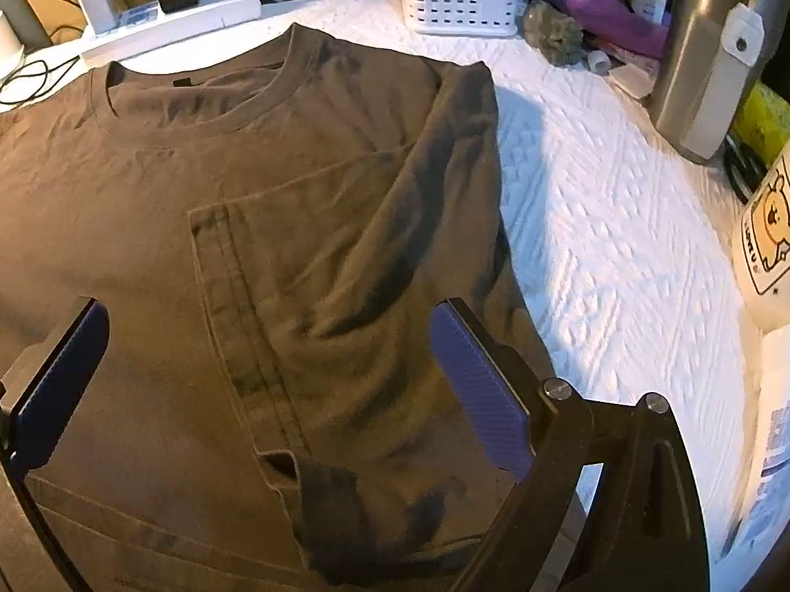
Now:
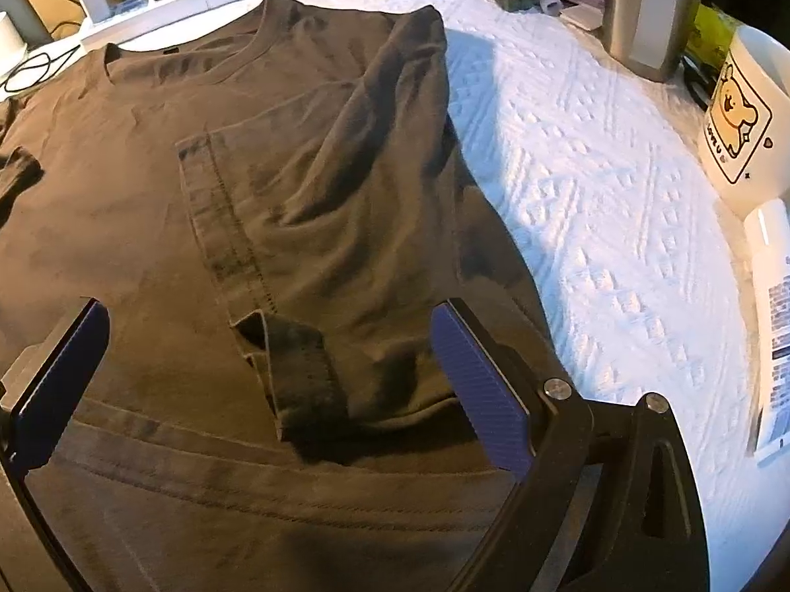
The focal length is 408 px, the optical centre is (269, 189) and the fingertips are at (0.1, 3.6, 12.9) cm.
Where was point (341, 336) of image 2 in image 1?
[372, 470]
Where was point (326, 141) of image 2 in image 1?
[365, 237]
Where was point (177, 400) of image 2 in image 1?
[196, 515]
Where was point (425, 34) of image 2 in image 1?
[477, 102]
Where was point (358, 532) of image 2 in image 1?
out of view
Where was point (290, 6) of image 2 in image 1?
[320, 41]
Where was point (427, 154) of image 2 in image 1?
[478, 268]
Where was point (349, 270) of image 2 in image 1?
[383, 400]
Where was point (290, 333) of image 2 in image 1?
[324, 479]
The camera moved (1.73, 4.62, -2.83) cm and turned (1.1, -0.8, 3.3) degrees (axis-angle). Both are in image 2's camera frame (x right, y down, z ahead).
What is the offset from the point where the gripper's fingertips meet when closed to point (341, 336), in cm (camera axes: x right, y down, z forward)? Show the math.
Same point in image 1: (372, 470)
Lens distortion: too large to triangulate
Depth by eye ~ 14.2 cm
Right of the camera ~ 2.7 cm
Down from the camera ~ 5.5 cm
Offset = (right, down, depth) - fingertips = (2.7, 5.5, 14.2) - (0.1, 3.6, 12.9) = (2.6, 1.9, 1.3) cm
Between the fingers? no
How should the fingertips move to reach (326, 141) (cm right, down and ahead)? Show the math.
Same point in image 1: (365, 237)
Lens distortion: small
Without the rotation = (365, 237) rotated by (-1.1, 0.8, -3.3) degrees = (374, 239)
Shift in y = 239 - 141 = 98 px
Pixels from centre = 239 - 189 = 50 px
Depth = (focal length * move down - pixels from centre * move ahead) / shift = (408 * 4.62 - 50 * (-2.83)) / 98 = (1884.96 - (-141.5)) / 98 = 2026.46 / 98 = 20.7 cm
Right of the camera = (x - centre x) * depth / focal length = (326 - 269) * 20.7 / 408 = 2.9 cm
Down from the camera = (y - centre y) * depth / focal length = (141 - 189) * 20.7 / 408 = -2.4 cm
Offset = (right, down, depth) - fingertips = (2.9, -2.4, 20.7) - (0.1, 3.6, 12.9) = (2.8, -6.0, 7.8) cm
Between the fingers? no
